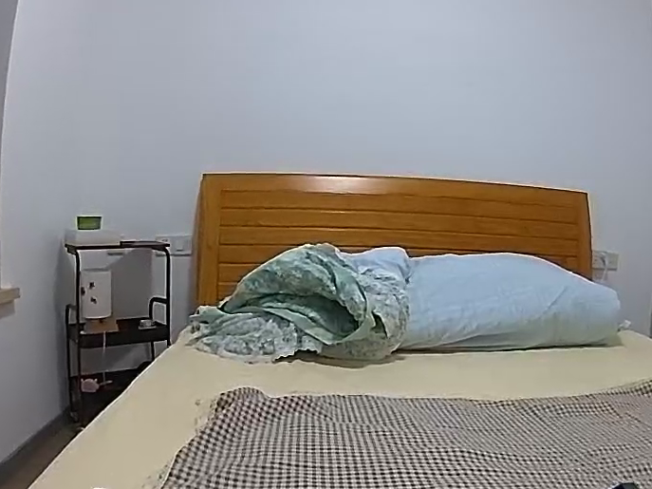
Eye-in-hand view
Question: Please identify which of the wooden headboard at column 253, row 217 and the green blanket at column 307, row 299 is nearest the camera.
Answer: green blanket

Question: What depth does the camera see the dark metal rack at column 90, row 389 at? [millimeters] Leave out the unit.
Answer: 2095

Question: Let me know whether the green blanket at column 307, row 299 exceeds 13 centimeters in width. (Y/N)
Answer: Y

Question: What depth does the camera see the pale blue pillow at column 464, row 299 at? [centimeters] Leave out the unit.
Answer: 183.8

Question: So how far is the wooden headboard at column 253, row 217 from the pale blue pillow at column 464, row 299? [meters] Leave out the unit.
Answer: 0.943

